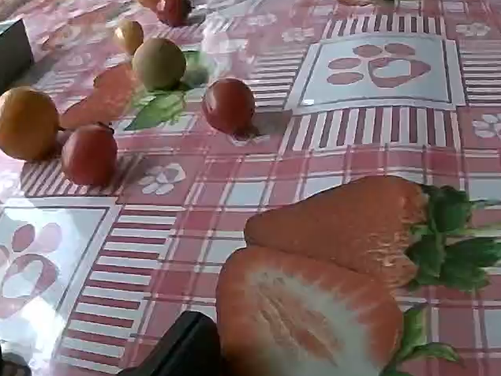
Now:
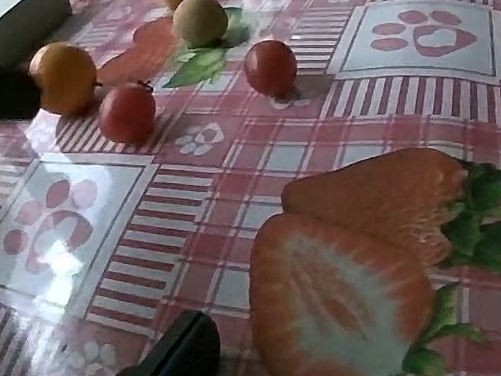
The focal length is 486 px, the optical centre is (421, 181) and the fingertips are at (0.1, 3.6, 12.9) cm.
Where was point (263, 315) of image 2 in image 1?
[232, 348]
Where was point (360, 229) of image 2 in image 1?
[325, 258]
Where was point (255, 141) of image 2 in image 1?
[216, 178]
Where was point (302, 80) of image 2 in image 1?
[260, 117]
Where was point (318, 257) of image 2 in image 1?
[284, 288]
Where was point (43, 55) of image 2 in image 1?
[6, 100]
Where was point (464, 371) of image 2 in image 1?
out of view
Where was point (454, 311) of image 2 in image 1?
[424, 332]
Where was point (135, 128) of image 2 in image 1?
[98, 169]
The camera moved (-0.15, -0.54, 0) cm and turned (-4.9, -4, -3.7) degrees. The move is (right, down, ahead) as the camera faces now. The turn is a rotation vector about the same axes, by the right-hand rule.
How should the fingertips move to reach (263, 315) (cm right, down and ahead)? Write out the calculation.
Same point in image 1: (232, 348)
Lens distortion: too large to triangulate
Depth by eye ≈ 12.0 cm
Right of the camera ≈ -4.2 cm
Down from the camera ≈ 3.5 cm
Offset = (right, down, depth) - fingertips = (-4.2, 3.5, 12.0) - (0.1, 3.6, 12.9) = (-4.3, -0.1, -0.9) cm
Between the fingers? maybe
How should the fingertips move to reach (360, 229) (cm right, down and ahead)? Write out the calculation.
Same point in image 1: (325, 258)
Lens distortion: small
Corrected for the turn = (325, 258) rotated by (4.9, 4, 3.7) degrees = (357, 210)
Shift in y = 210 - 229 = -19 px
Pixels from centre = 210 - 181 = 29 px
Depth = (focal length × move down - pixels from centre × move ahead) / shift = (486 × (-0.54) - 29 × 0) / (-19) = (-262.44 - 0) / (-19) = -262.44 / (-19) = 13.8 cm
Right of the camera = (x - centre x) × depth / focal length = (360 - 421) × 13.8 / 486 = -1.7 cm
Down from the camera = (y - centre y) × depth / focal length = (229 - 181) × 13.8 / 486 = 1.4 cm
Offset = (right, down, depth) - fingertips = (-1.7, 1.4, 13.8) - (0.1, 3.6, 12.9) = (-1.8, -2.2, 0.9) cm
Between the fingers? no
